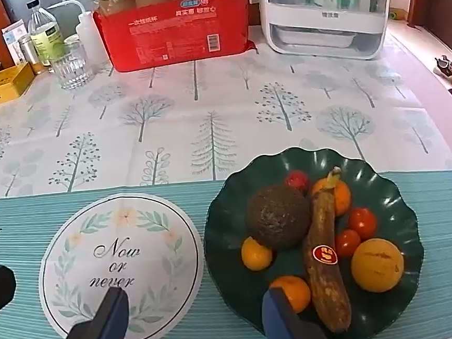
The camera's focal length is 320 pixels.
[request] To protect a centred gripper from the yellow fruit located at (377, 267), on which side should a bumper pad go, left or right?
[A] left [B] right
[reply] B
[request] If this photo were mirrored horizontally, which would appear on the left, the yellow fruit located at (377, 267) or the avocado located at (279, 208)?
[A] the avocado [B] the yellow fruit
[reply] B
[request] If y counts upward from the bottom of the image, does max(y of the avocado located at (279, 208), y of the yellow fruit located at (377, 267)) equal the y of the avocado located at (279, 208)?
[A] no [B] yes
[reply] B
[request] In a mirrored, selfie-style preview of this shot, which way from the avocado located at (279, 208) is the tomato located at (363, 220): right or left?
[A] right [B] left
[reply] B
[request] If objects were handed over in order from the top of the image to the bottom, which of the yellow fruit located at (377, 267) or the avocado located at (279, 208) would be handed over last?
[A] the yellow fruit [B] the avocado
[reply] A
